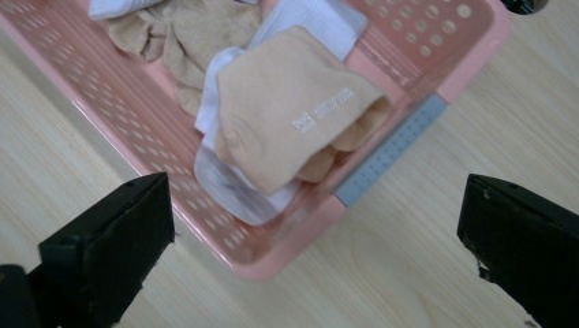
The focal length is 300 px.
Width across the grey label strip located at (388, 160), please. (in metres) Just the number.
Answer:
0.012
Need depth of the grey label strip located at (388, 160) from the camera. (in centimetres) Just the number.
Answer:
15.7
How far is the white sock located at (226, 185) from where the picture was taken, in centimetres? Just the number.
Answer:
22.4
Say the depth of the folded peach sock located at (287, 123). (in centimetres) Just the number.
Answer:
19.9
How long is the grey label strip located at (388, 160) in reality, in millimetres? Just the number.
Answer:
77
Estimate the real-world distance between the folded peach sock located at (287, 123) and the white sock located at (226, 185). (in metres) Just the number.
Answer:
0.068
